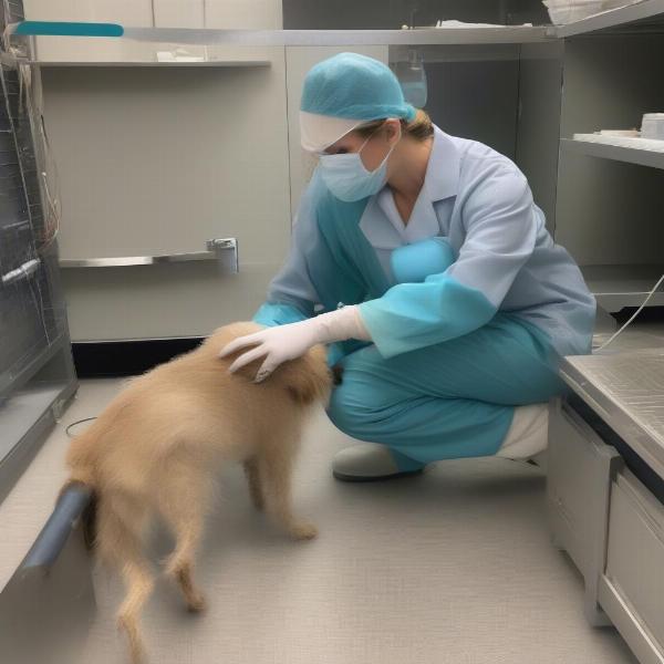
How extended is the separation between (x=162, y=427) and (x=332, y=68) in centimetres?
69

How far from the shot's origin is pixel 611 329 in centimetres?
201

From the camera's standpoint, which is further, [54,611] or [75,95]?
[75,95]

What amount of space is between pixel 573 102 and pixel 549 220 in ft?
1.10

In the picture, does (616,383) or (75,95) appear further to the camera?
(75,95)

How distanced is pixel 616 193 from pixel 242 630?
5.51ft

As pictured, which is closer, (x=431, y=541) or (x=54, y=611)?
(x=54, y=611)

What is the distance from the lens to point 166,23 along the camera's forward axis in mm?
2021

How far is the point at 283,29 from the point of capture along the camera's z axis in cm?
221

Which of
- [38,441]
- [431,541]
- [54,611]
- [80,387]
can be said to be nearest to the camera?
[54,611]

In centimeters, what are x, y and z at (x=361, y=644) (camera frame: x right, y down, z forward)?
(4, 47, 110)

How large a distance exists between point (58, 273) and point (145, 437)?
3.71 ft

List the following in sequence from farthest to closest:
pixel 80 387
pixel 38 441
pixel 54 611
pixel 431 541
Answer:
pixel 80 387
pixel 38 441
pixel 431 541
pixel 54 611

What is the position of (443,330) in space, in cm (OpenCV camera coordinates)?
(19, 0, 128)

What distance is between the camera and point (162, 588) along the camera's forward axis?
123cm

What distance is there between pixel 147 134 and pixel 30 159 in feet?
1.10

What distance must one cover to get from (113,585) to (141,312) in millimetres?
1143

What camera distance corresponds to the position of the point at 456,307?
1.26 metres

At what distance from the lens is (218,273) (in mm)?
2246

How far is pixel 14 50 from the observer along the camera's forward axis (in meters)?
1.78

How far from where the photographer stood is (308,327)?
128cm

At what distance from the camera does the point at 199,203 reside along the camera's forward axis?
85.2 inches

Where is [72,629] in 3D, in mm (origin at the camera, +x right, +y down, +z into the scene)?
(-378, 433, 1071)
